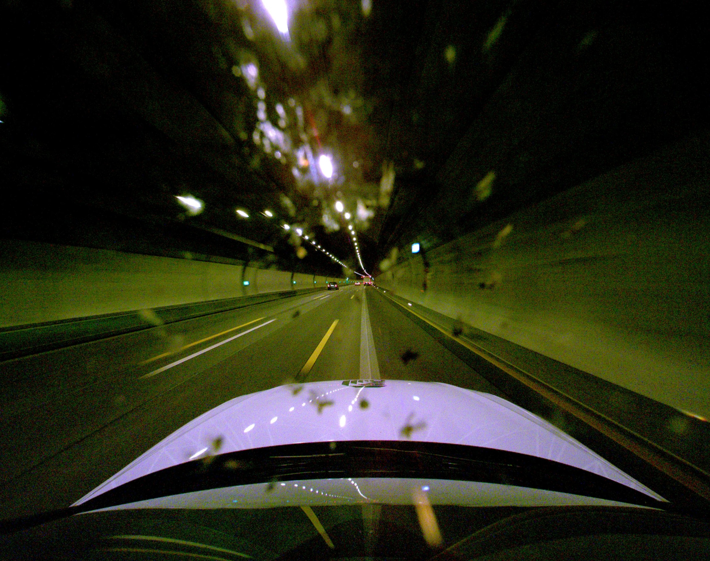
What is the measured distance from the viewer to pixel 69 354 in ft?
18.9

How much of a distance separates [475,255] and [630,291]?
5051 mm

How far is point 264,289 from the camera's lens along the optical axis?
33566 millimetres

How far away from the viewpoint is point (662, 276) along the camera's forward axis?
3290 mm

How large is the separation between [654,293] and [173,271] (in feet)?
67.9

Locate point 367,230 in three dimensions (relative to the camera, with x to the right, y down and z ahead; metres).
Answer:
(0.73, -4.73, 26.33)

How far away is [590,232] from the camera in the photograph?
4.30 m

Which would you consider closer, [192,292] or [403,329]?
[403,329]

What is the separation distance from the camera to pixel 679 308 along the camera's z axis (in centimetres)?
308

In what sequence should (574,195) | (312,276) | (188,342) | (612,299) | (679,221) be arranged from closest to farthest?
1. (679,221)
2. (612,299)
3. (574,195)
4. (188,342)
5. (312,276)

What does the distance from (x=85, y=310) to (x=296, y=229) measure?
19.6 m

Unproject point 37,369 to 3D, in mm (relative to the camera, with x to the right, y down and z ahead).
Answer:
(-5812, 1609, 4789)

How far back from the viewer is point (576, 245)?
4609 mm

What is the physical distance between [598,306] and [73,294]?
1713cm

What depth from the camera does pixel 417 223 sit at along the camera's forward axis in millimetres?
13413

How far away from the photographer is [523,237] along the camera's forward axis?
6054 millimetres

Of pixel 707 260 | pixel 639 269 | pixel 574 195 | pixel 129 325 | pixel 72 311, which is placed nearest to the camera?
pixel 707 260

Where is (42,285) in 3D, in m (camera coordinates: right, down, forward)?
(-12.00, 0.24, 10.05)

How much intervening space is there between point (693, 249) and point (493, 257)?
4.52 m

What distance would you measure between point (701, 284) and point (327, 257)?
59775 millimetres

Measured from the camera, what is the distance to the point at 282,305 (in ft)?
57.1

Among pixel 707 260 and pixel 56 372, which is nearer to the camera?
pixel 707 260

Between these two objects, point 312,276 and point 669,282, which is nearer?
point 669,282
